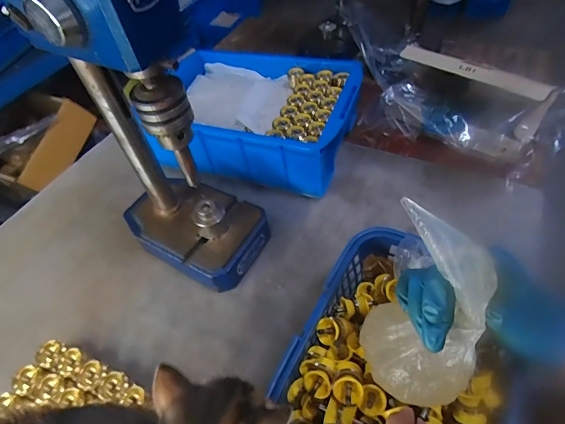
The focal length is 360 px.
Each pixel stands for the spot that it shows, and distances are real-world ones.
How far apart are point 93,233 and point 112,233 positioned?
0.108 ft

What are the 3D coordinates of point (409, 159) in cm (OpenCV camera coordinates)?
(21.3, -8.9, 59.9)

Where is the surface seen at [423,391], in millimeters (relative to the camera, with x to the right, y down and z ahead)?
(105, 134, 269)

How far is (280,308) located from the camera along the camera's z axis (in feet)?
1.52

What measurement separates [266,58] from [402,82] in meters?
0.25

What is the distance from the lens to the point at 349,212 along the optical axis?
54.2cm

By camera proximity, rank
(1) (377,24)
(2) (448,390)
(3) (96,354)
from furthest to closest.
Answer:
(1) (377,24) > (3) (96,354) > (2) (448,390)

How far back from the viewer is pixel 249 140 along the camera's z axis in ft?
1.72

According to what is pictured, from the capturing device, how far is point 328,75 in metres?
0.62

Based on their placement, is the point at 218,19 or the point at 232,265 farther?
the point at 218,19

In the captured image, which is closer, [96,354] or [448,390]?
[448,390]

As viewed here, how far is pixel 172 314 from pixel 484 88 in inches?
21.56

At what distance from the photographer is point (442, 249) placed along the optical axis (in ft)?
0.75

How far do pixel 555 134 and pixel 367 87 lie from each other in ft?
1.08

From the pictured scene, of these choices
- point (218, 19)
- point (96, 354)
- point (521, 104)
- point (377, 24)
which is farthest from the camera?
point (218, 19)

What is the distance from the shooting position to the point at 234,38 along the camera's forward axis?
0.99 m

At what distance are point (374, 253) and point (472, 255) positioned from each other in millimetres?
173

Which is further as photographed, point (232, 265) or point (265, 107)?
point (265, 107)

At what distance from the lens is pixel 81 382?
0.41m

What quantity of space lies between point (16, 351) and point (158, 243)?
0.707 feet

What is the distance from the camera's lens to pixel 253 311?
46.4 centimetres

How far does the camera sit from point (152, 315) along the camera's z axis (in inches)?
18.83

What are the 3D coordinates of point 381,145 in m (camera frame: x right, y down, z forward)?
(0.176, -0.119, 0.634)
